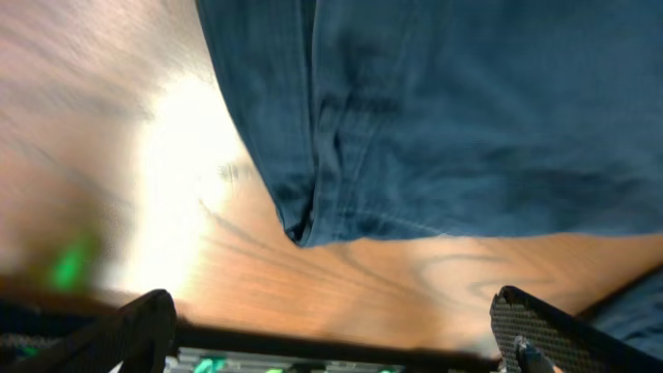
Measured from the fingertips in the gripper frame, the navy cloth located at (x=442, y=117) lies 60 mm right, 26 mm up and 111 mm forward.
